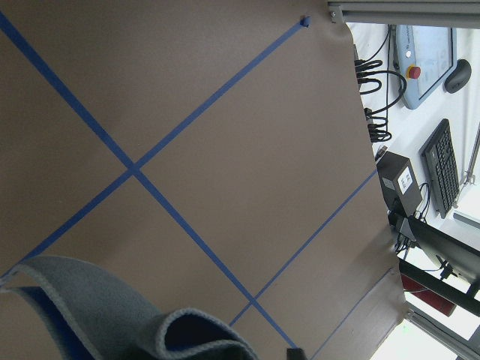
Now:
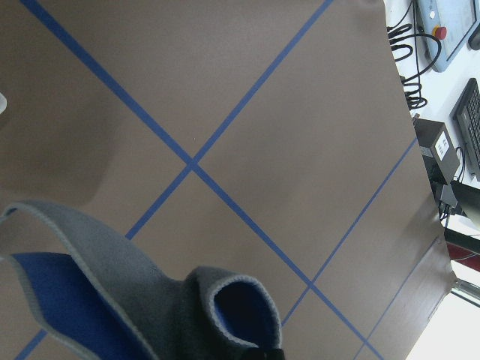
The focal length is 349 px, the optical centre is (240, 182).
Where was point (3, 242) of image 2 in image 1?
out of view
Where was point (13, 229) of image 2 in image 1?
out of view
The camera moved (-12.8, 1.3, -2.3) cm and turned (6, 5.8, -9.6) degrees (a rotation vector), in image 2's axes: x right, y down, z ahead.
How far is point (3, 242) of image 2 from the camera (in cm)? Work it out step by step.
Same point in image 1: out of view, so can't triangulate
Estimated depth ≈ 32.3 cm
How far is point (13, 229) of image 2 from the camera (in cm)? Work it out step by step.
Same point in image 1: out of view, so can't triangulate
Estimated depth ≈ 32.3 cm
